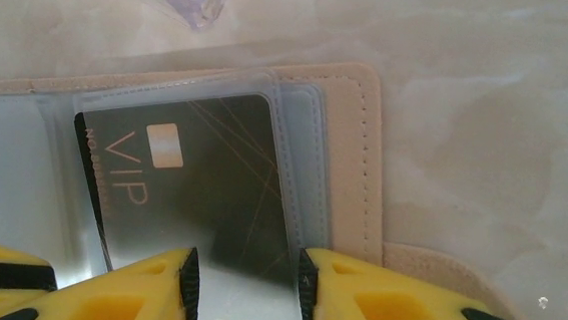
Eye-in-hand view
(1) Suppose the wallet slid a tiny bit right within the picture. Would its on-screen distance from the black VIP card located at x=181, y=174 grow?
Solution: Yes.
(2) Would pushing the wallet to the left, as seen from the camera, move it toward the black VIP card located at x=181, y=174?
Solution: Yes.
